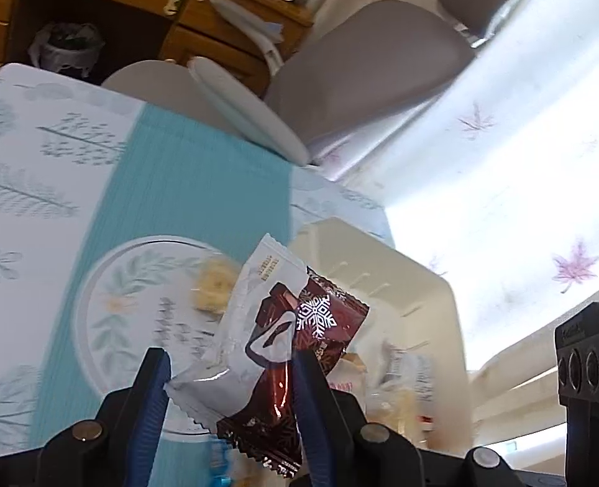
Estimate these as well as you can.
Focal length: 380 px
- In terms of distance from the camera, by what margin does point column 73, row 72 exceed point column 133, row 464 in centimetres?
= 107.4
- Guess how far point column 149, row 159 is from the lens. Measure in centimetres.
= 42.1
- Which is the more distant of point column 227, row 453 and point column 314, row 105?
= point column 314, row 105
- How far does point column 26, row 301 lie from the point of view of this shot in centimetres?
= 25.5
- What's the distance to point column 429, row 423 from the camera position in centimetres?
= 42.4
